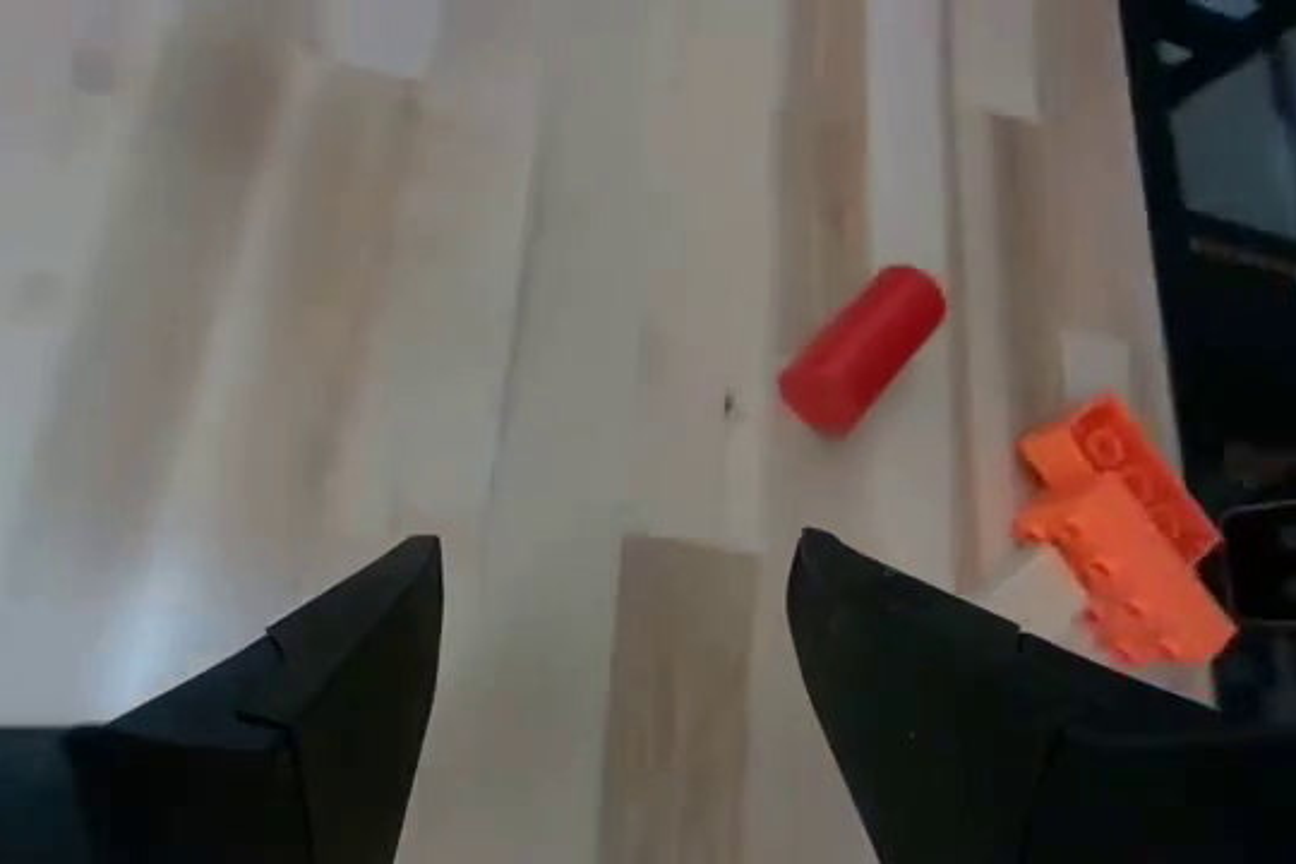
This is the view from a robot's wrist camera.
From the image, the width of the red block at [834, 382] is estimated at 3 cm.
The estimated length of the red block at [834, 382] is 7 cm.
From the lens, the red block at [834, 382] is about 25 cm away.
